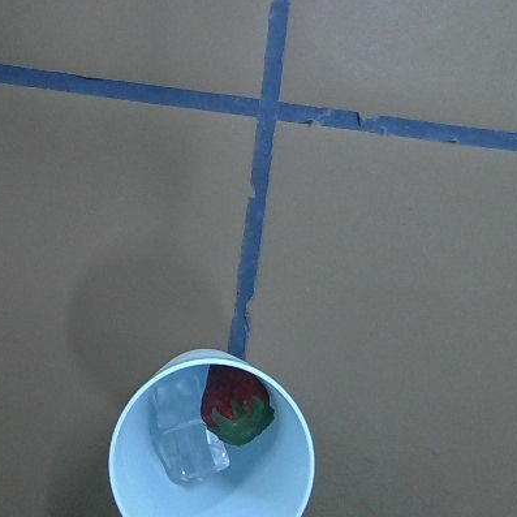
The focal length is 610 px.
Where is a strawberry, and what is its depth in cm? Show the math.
Location: (237, 412)
Edges: (202, 398), (273, 415)
Size in the image = √((273 − 202)² + (415 − 398)²) = 73 px
Physical size ≈ 3.7 cm
Distance = focal length × physical size ÷ size in the image = 610 × 3.7 ÷ 73 = 30.9 cm
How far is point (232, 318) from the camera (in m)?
0.324
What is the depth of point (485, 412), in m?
0.316
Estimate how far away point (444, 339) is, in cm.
32.0
